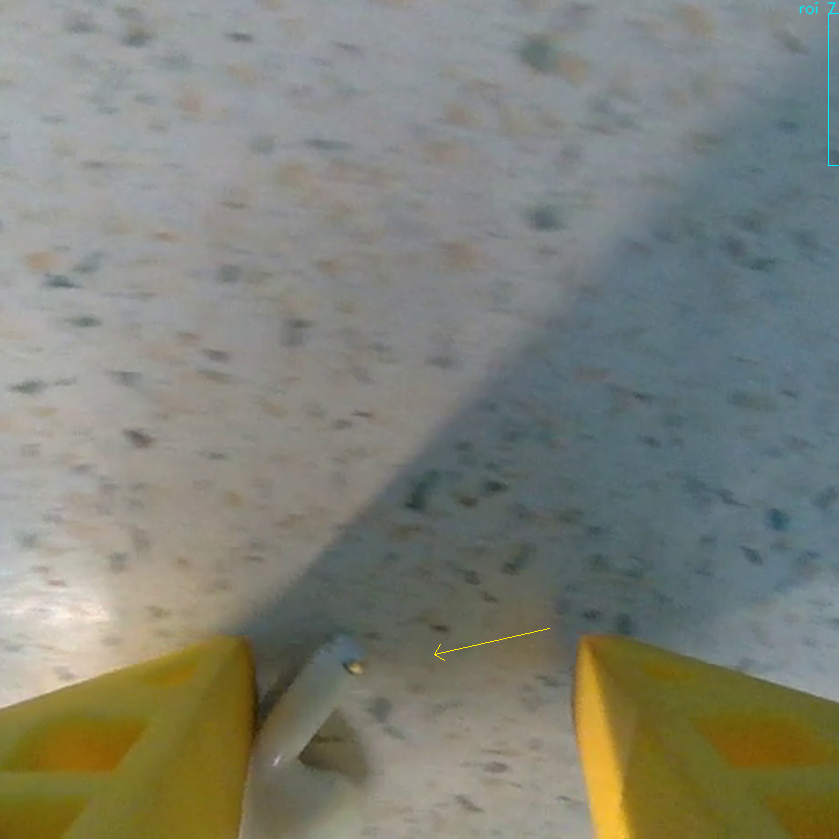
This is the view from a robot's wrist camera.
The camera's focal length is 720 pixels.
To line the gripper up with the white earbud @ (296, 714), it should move 1.6cm to the left and 0.6cm down.
